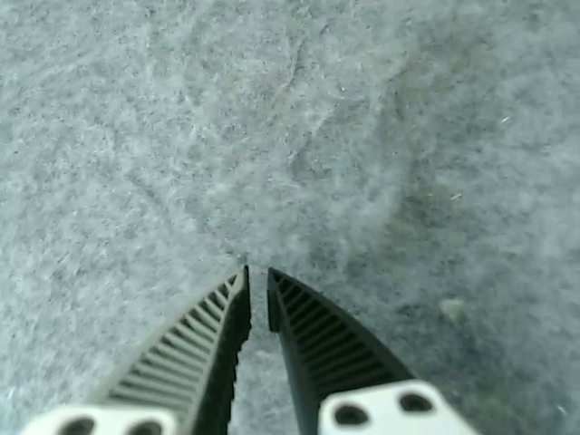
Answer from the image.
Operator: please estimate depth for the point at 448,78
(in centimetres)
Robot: 15.2 centimeters
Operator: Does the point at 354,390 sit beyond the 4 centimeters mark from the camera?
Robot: yes
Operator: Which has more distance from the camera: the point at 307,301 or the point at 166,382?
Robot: the point at 307,301
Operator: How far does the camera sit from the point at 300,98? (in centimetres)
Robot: 16.4 centimeters
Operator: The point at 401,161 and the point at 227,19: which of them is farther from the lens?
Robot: the point at 227,19
